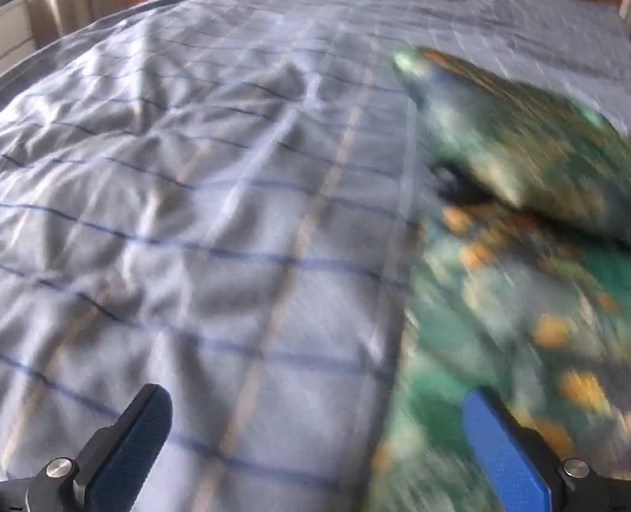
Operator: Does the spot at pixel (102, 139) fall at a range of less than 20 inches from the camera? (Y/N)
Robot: Y.
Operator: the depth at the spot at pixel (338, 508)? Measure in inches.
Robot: 4.5 inches.
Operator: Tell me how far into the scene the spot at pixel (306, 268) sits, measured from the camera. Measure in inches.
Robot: 7.3 inches.
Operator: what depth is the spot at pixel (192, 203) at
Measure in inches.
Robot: 8.4 inches.
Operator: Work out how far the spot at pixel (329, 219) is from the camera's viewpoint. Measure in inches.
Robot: 8.1 inches.
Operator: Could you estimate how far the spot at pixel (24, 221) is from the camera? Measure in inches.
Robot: 7.7 inches.
